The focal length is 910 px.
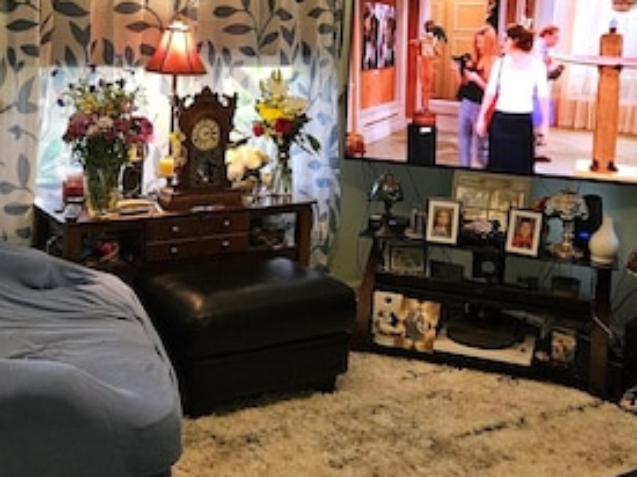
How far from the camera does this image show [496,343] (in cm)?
402

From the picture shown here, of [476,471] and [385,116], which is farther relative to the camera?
[385,116]

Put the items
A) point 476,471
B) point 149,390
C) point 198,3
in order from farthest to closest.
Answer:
1. point 198,3
2. point 476,471
3. point 149,390

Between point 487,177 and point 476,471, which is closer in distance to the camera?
point 476,471

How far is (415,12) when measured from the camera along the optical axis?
4.01 m

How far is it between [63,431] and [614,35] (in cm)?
269

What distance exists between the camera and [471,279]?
4145mm

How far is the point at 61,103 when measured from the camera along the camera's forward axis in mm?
3553

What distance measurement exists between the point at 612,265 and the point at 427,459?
1219mm

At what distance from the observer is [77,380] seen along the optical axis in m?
2.29

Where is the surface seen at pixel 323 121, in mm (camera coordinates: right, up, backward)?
(19, 562, -4306)

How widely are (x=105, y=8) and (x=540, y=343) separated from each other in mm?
2269

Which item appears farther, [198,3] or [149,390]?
[198,3]

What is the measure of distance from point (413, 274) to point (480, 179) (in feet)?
1.78

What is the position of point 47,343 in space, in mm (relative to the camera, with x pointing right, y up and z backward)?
(-803, -307, -2695)

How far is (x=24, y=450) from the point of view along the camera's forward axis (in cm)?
223

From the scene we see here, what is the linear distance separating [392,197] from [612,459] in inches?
56.3

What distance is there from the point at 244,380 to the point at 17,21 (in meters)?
1.61

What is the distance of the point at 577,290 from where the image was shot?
402 cm

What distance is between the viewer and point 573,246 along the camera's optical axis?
3965 mm

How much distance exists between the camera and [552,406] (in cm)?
366

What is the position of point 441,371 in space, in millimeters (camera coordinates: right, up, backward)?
(501, -538, -3933)

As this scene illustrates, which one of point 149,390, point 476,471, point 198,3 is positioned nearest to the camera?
point 149,390
